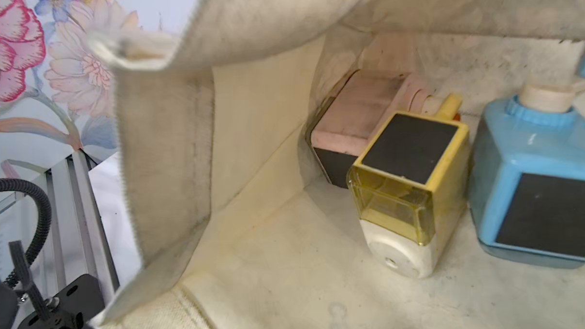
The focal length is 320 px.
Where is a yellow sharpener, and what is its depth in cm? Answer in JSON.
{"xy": [405, 185], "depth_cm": 16.6}
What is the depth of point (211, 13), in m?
0.07
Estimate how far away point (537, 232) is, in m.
0.17
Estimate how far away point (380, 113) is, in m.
0.22
